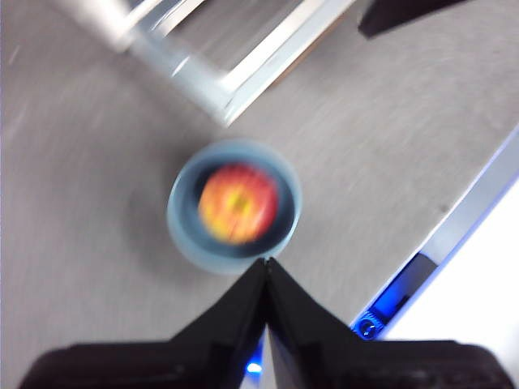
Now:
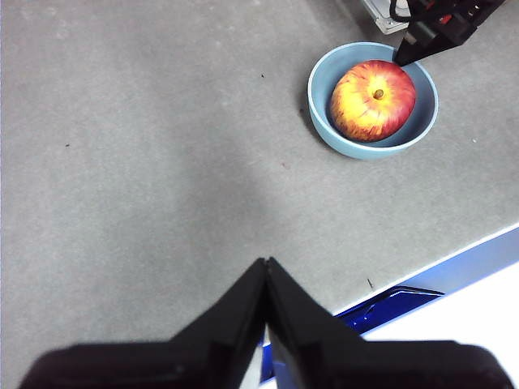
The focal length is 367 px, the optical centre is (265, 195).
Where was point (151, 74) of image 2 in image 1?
[21, 244]
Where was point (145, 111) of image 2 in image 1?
[30, 287]
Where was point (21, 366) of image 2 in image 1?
out of view
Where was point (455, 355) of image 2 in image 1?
on the gripper
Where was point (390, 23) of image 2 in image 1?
[228, 115]
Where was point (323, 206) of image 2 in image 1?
hidden
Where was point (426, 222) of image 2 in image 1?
[329, 291]
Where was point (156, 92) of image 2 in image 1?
[34, 262]
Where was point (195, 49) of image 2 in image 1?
[56, 199]
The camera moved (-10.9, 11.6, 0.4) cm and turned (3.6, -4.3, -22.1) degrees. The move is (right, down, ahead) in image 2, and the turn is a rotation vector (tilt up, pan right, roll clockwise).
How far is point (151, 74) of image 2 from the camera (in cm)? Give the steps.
In image 1: (21, 244)
Lens distortion: small
With the camera's turn undone = (21, 244) rotated by (-3.6, 4.3, 22.1) degrees = (53, 178)
Shift in y = 178 - 74 = 104 px
Pixels from centre = 178 - 195 = -17 px
Depth = (focal length · move down - pixels from centre · move ahead) / shift = (367 · 11.6 - (-17) · 0.4) / 104 = (4257.2 - (-6.8)) / 104 = 4264 / 104 = 41.0 cm
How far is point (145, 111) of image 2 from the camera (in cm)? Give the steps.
In image 1: (30, 287)
Lens distortion: small
With the camera's turn undone = (30, 287) rotated by (-3.6, 4.3, 22.1) degrees = (44, 219)
Shift in y = 219 - 111 = 108 px
Pixels from centre = 219 - 195 = 24 px
Depth = (focal length · move down - pixels from centre · move ahead) / shift = (367 · 11.6 - 24 · 0.4) / 108 = (4257.2 - 9.6) / 108 = 4247.6 / 108 = 39.3 cm
